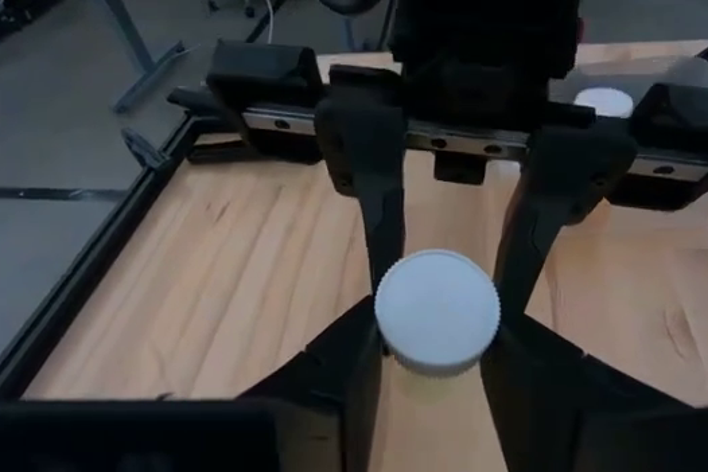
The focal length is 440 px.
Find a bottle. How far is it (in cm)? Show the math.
Pixel: (434, 312)
Opposite edges: (385, 273), (475, 364)
Size in the image = √((475 - 385)² + (364 - 273)²) = 128 px
Actual size ≈ 2.6 cm
Depth = focal length · actual size / size in the image = 440 · 2.6 / 128 = 8.9 cm
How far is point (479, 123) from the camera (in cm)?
15.8
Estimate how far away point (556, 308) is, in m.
0.322
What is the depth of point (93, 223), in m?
1.707
